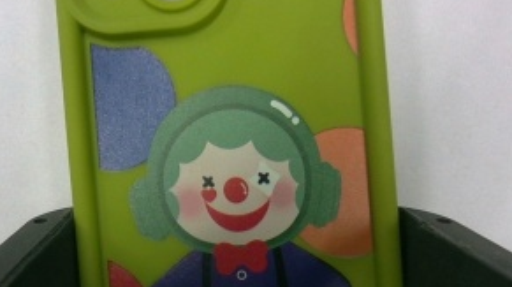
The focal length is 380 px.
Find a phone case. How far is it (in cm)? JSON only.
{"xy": [227, 122], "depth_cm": 8.2}
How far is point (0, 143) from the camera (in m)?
0.108
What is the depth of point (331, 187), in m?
0.083
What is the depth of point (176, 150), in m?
0.083
